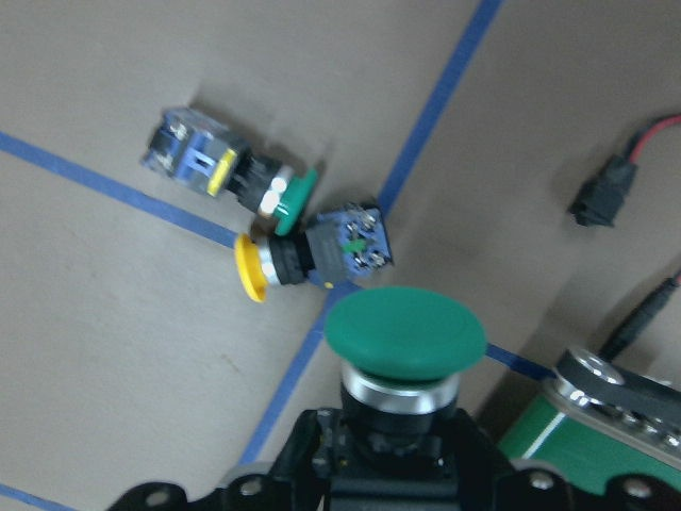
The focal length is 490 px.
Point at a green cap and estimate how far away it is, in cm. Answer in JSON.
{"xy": [410, 334], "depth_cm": 11.9}
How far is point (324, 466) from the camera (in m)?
0.122
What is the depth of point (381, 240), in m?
0.252
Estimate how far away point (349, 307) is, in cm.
13.0
